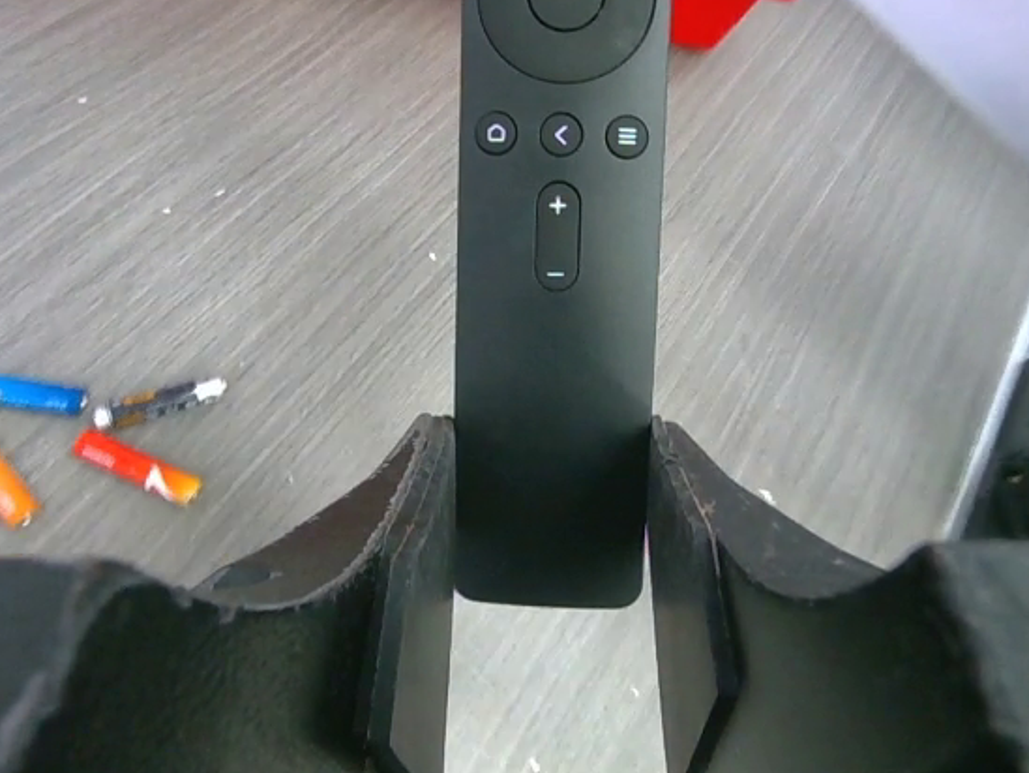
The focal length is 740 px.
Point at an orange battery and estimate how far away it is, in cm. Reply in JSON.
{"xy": [177, 485], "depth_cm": 25.5}
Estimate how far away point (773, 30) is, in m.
0.47
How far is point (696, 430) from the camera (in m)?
0.35
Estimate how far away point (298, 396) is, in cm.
28.8
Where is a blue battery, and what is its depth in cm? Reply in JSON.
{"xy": [10, 391], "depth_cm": 24.5}
